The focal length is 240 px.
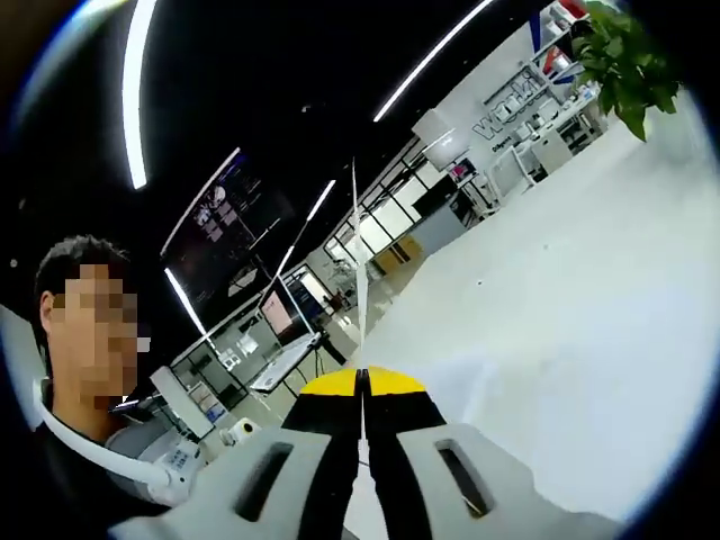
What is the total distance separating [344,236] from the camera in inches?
234.42

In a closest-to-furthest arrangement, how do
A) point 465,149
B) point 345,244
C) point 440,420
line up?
point 440,420
point 465,149
point 345,244

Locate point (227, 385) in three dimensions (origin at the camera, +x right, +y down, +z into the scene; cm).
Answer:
(-362.9, 324.1, 515.2)

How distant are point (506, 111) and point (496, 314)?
486.5cm

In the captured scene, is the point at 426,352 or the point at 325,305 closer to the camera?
the point at 426,352

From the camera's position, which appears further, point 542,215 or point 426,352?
point 542,215

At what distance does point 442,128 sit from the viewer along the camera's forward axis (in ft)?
14.467

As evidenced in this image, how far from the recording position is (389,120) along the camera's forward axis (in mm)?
3933

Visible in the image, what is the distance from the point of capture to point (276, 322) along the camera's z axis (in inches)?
36.26

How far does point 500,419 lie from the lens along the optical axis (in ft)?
0.662

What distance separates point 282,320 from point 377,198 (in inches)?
216.48

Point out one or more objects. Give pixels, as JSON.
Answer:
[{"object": "sheet", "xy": [360, 267]}, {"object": "potted plant", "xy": [619, 51]}]

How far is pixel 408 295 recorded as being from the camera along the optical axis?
3.274ft

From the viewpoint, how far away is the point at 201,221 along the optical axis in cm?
75.4

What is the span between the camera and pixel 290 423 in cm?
6.1

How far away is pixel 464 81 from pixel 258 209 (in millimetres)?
5170

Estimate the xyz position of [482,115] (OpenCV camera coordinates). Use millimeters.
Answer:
(2518, -3148, 3724)

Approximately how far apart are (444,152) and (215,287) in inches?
117.25
